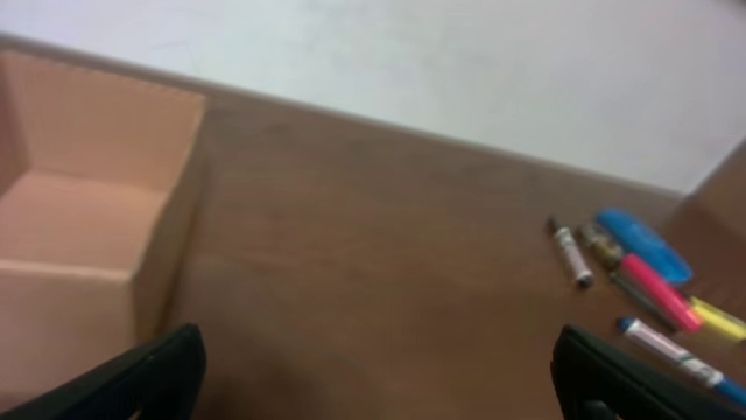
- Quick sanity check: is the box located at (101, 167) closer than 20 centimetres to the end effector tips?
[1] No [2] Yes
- [1]
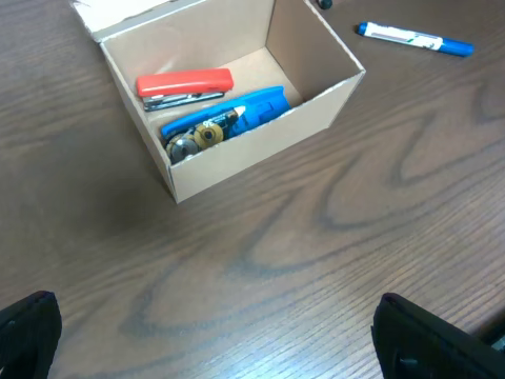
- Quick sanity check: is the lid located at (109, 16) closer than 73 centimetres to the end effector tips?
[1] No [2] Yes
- [2]
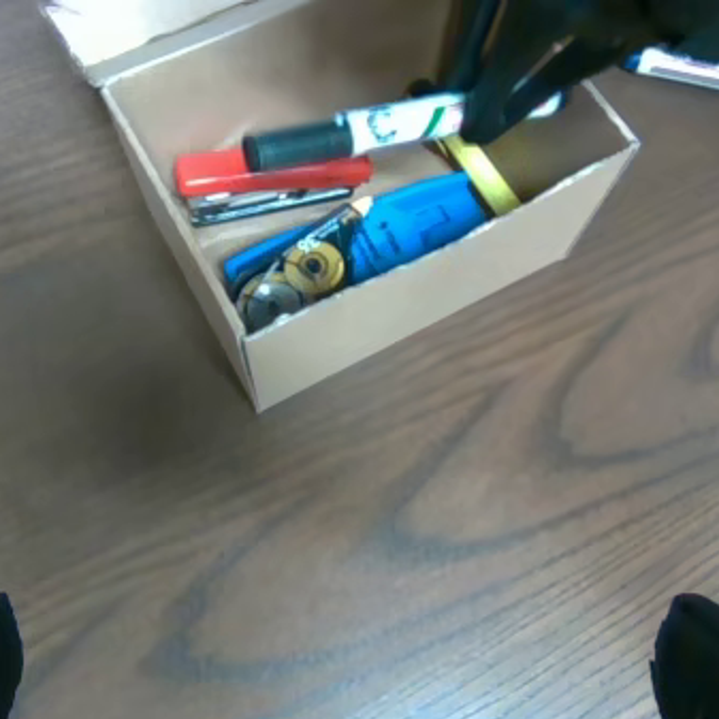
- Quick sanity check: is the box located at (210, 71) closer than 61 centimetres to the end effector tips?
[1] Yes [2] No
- [1]
